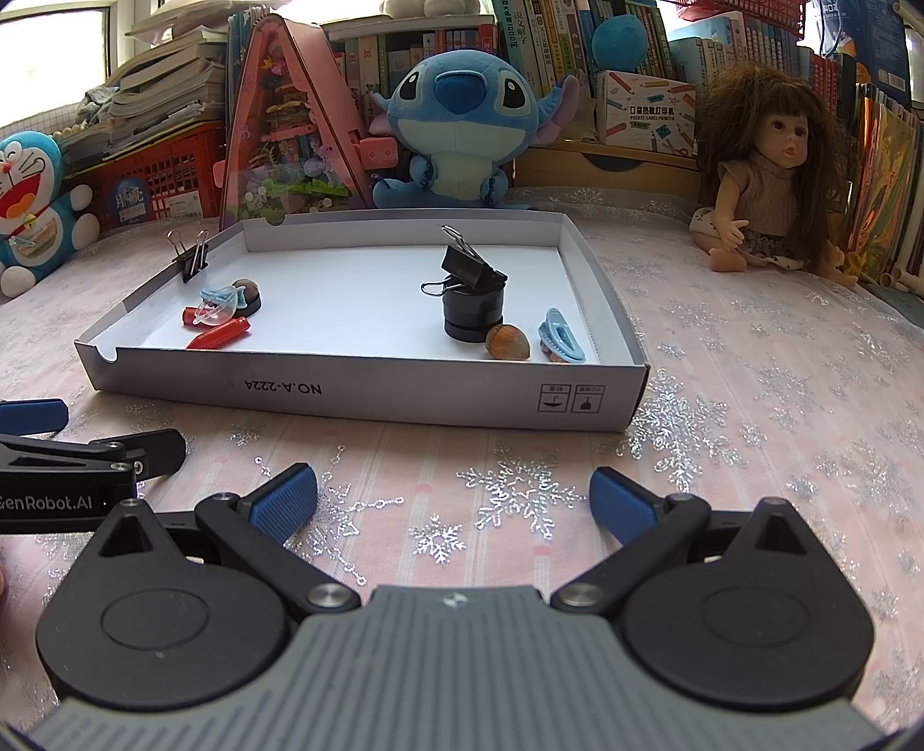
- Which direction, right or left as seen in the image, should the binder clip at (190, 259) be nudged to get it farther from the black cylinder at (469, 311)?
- Left
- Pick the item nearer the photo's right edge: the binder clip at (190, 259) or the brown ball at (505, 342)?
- The brown ball
